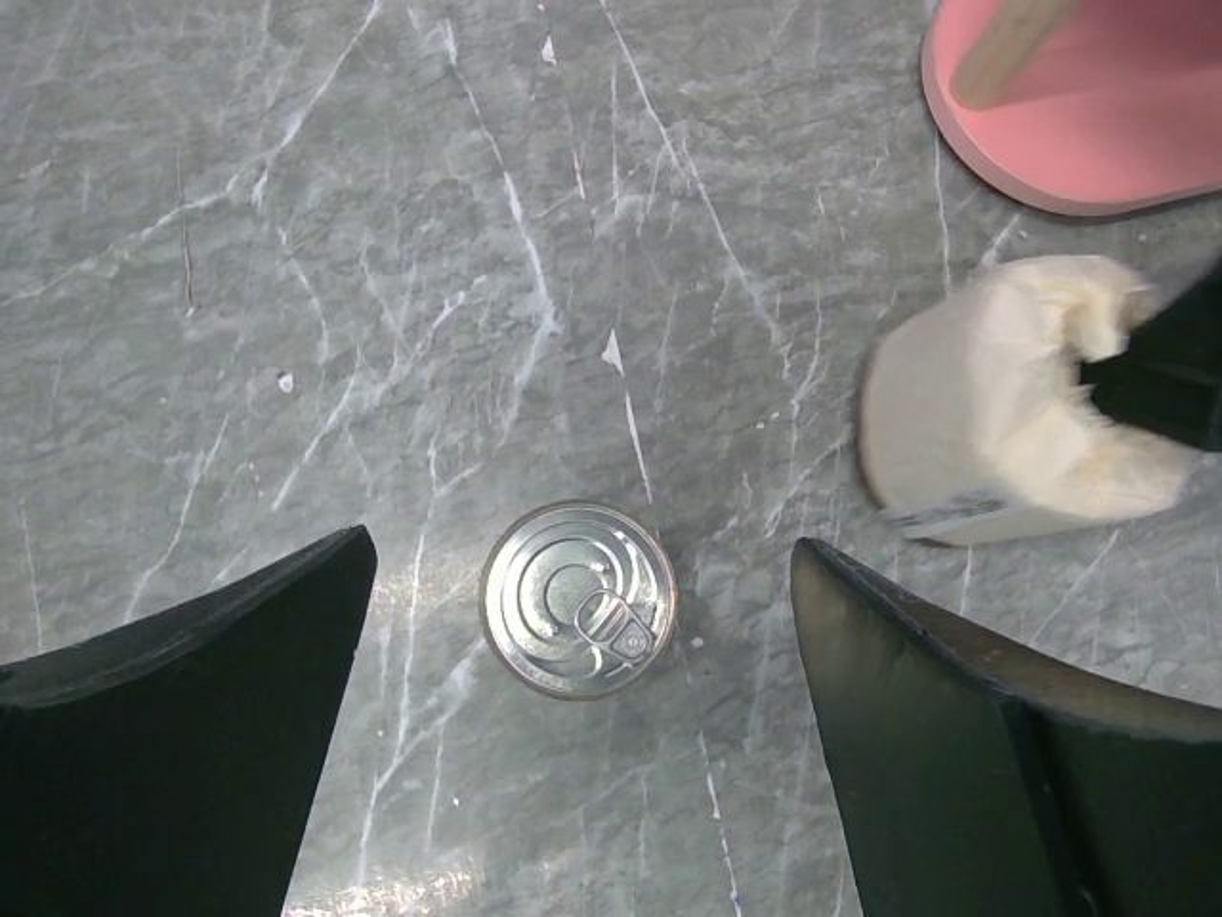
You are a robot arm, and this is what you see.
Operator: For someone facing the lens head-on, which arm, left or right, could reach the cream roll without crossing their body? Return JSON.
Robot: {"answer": "left"}
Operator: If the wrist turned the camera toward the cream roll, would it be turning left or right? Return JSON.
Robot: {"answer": "right"}
